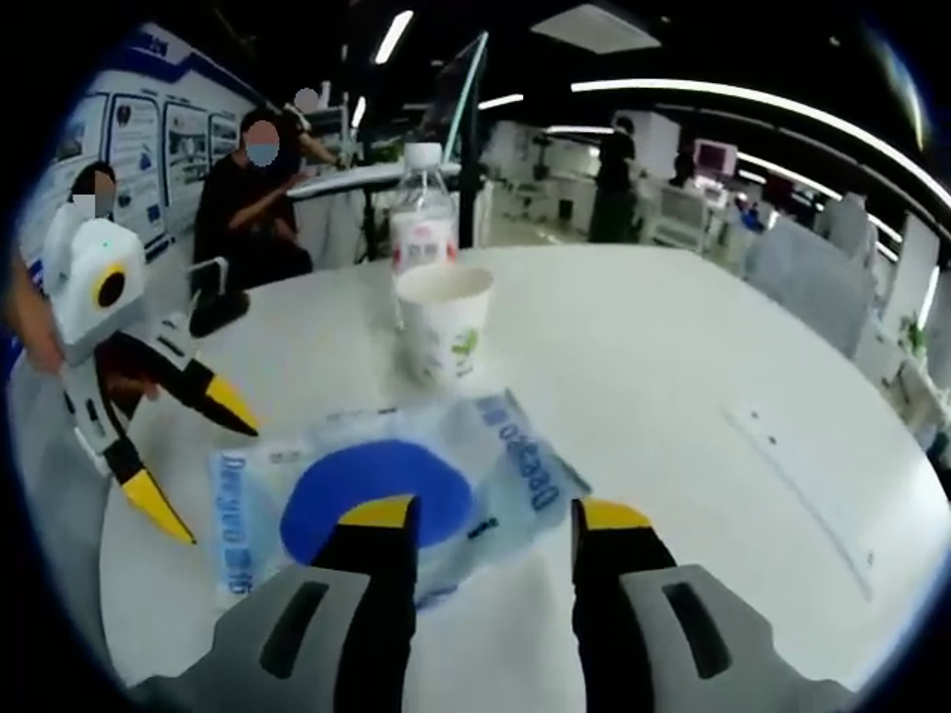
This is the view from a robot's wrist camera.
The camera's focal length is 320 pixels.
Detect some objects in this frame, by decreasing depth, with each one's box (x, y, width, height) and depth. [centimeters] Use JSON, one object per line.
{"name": "gray office chair", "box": [640, 186, 70, 67], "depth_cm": 207.3}
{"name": "computer monitor", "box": [694, 140, 43, 35], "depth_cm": 201.3}
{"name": "clear plastic bottle", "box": [389, 143, 69, 142], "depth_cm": 23.0}
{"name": "white paper cup", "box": [395, 263, 98, 123], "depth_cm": 18.7}
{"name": "blue plastic wipes packet", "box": [210, 392, 380, 217], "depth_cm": 16.7}

